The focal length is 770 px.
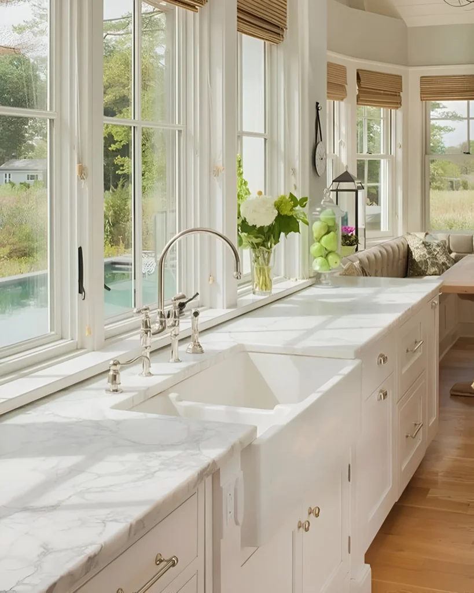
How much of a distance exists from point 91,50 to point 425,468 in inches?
106

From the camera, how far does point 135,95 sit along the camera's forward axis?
259cm

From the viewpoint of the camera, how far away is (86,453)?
151 cm

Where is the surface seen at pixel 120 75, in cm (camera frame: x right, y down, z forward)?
(-38, -72, 251)

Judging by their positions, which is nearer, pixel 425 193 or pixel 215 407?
pixel 215 407

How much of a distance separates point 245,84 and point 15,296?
1875 mm

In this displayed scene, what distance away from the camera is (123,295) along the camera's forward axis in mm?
2598

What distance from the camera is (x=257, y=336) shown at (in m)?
2.67

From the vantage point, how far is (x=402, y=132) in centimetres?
746

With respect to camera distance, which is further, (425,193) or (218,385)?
(425,193)

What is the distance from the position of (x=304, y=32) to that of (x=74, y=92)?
1.87 meters

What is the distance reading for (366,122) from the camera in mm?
7113

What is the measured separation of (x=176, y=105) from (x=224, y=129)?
21 centimetres

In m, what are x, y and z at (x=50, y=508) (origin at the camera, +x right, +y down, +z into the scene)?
(-0.30, 0.35, 1.25)

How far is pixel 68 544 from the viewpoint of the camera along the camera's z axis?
3.66ft

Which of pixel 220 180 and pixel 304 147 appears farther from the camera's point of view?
pixel 304 147

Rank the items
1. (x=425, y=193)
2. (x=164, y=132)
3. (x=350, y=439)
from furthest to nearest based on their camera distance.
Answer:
1. (x=425, y=193)
2. (x=164, y=132)
3. (x=350, y=439)

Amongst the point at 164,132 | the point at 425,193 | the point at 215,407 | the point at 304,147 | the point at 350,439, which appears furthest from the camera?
the point at 425,193

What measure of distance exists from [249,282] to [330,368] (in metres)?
1.19

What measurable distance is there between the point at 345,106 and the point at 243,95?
128 inches

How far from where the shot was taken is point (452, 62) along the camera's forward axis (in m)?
7.34

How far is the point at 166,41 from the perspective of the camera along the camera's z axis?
2.80m

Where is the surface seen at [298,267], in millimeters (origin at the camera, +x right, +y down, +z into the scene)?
(311, -144, 3842)
